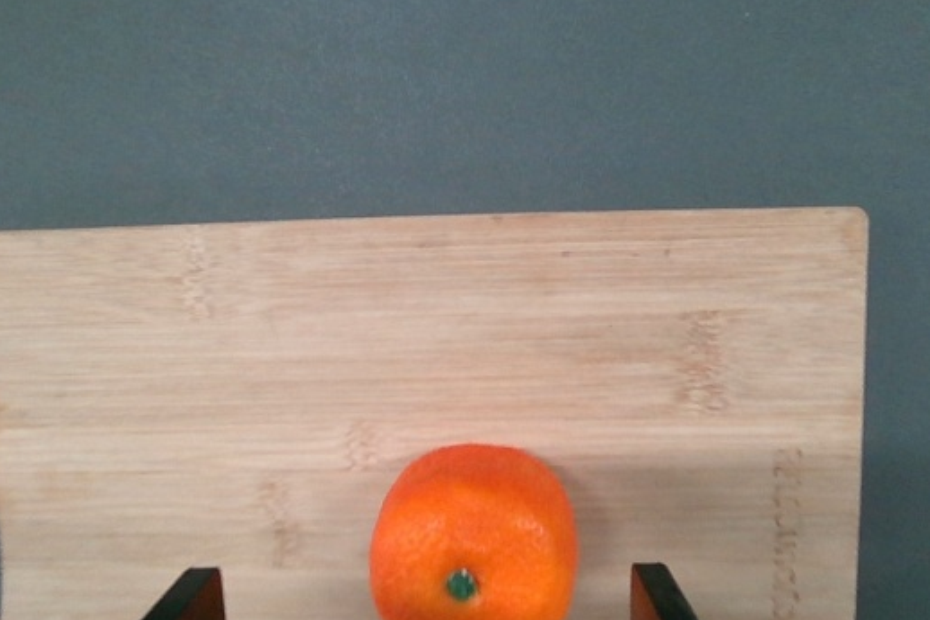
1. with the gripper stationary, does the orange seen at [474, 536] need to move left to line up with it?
Yes
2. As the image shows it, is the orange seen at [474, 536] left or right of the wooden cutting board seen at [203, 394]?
right
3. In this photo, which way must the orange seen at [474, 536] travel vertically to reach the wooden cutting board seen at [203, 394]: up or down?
up
